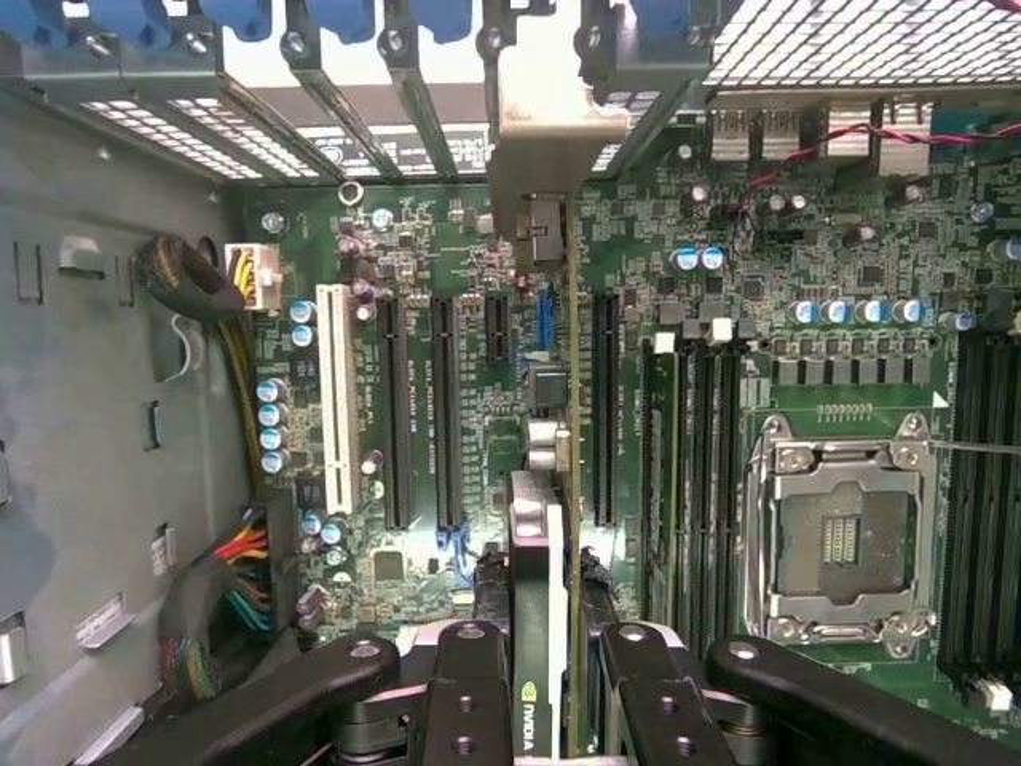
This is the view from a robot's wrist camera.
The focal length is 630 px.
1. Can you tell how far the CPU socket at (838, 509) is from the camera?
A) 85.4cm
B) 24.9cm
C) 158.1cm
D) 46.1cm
B
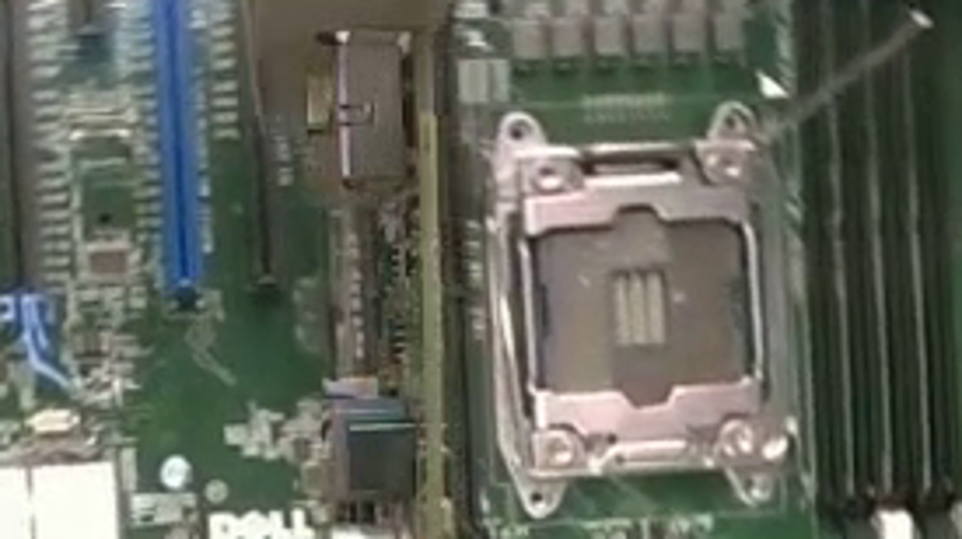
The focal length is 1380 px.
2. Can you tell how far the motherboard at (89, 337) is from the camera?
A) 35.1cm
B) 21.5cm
A
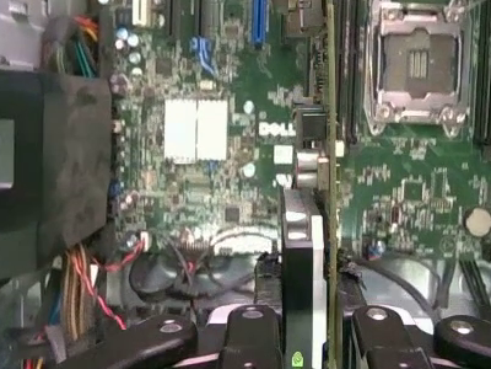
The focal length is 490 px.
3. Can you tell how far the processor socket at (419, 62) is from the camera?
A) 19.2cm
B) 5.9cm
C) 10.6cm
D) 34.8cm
D
